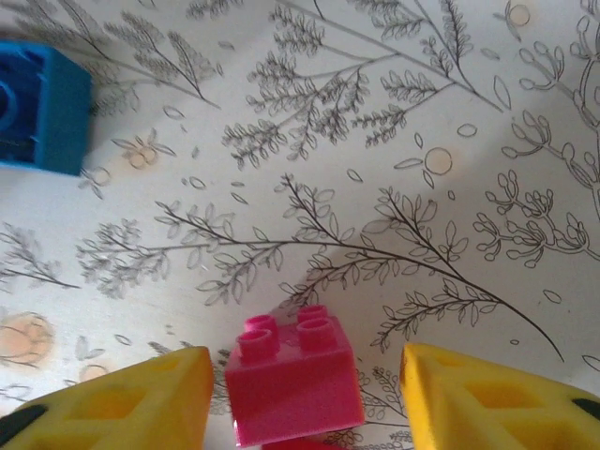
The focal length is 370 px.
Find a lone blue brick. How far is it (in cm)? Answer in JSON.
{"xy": [37, 108], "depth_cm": 9.8}
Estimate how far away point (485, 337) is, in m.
0.120
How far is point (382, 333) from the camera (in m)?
0.119
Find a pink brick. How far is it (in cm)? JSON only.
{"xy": [295, 380], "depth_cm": 8.5}
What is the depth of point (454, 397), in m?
0.065
